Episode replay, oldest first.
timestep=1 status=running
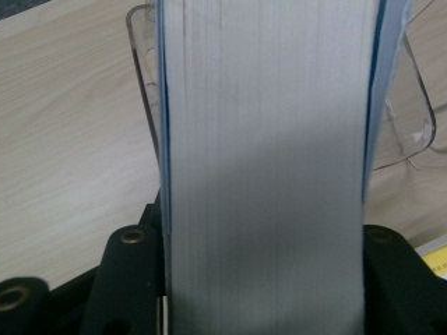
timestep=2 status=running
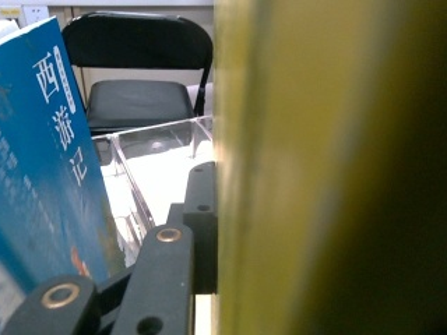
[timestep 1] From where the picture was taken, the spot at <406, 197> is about thirty-three centimetres away.
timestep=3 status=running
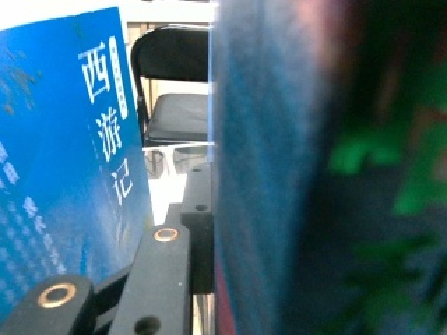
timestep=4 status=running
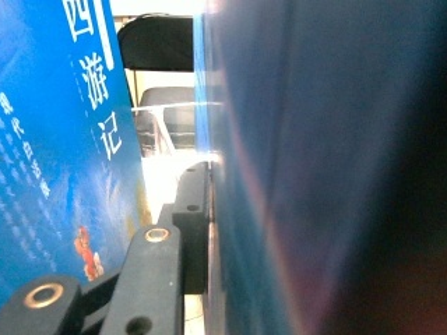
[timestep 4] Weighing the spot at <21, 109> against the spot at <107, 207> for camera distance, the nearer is the spot at <21, 109>.
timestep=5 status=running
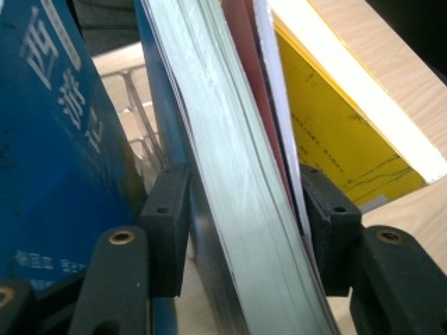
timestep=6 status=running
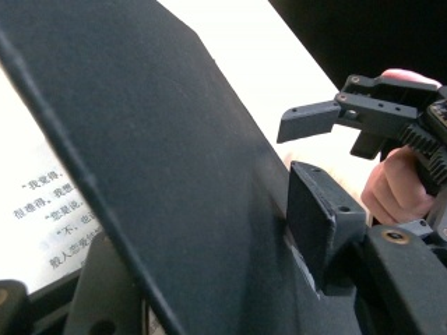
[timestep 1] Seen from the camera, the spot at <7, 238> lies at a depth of twenty-nine centimetres.
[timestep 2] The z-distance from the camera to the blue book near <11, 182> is eleven centimetres.
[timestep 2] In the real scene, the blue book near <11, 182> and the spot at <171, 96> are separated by one hundred seventeen centimetres, point to point.
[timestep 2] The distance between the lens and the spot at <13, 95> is thirteen centimetres.
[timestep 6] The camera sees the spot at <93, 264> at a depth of six centimetres.
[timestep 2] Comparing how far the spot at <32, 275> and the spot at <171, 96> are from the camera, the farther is the spot at <171, 96>.
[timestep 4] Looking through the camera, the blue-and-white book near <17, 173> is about nine centimetres away.
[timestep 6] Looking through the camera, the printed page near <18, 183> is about twelve centimetres away.
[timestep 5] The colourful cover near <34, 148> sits eleven centimetres from the camera.
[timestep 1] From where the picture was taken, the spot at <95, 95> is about thirty-one centimetres away.
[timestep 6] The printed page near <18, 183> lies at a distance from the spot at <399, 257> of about thirteen centimetres.
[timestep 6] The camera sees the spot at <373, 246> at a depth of seven centimetres.
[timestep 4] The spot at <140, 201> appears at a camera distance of twenty-two centimetres.
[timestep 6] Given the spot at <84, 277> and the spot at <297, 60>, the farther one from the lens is the spot at <297, 60>.
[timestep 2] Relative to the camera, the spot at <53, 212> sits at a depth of fifteen centimetres.
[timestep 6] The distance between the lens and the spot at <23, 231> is eleven centimetres.
